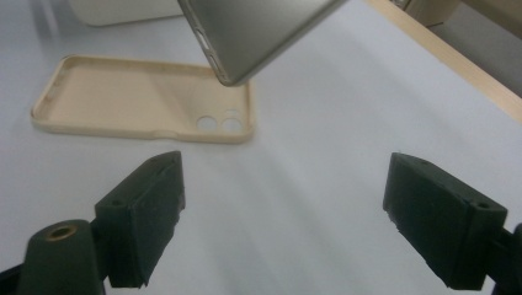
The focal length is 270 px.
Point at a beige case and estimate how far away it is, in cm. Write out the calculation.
Pixel: (142, 101)
Opposite edges: (42, 93), (251, 106)
Apparent size = sqrt((251 - 42)^2 + (106 - 93)^2) = 209 px
Physical size: about 16.5 cm
Depth = focal length * physical size / apparent size = 270 * 16.5 / 209 = 21.3 cm
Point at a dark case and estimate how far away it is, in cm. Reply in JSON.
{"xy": [259, 30], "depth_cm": 14.7}
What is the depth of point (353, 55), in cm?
31.4
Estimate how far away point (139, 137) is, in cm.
20.4
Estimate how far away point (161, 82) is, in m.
0.239
